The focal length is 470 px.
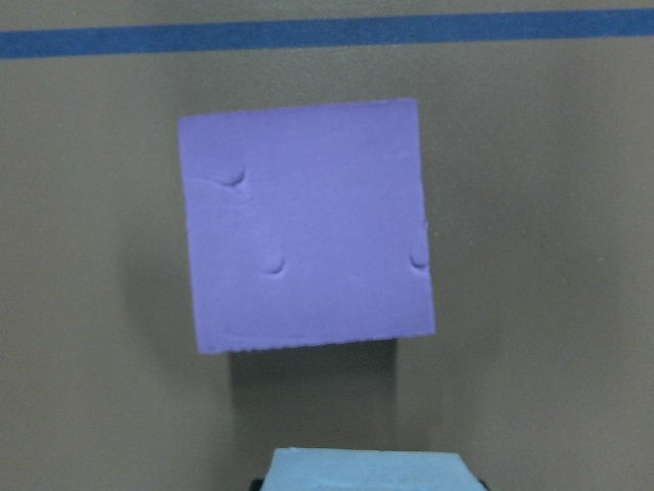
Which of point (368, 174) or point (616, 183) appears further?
point (616, 183)

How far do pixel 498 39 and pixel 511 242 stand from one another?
0.249ft

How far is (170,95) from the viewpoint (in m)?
0.176

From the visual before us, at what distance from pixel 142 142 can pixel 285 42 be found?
0.214ft

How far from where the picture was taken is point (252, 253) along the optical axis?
0.118 meters

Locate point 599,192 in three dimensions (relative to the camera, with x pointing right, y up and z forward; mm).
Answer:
(103, 19, 178)

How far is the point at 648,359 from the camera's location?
7.11 inches

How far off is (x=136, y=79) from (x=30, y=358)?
0.114 m

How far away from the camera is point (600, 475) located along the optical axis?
18.3 cm

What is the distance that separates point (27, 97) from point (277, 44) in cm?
9.6

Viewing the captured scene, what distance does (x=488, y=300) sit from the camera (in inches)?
7.07

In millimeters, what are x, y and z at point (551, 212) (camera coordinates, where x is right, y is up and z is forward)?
(85, 12, 178)

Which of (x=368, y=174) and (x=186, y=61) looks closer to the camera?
(x=368, y=174)

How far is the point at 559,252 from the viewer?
7.03 inches

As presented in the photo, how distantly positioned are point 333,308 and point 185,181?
0.159 feet

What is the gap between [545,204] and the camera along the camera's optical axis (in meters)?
0.178

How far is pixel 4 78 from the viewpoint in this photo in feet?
0.574

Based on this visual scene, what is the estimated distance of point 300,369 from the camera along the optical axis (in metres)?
0.180

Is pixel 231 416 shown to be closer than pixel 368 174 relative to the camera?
No

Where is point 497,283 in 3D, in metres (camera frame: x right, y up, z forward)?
(0.065, -0.015, 0.179)

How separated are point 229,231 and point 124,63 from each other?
3.93 inches
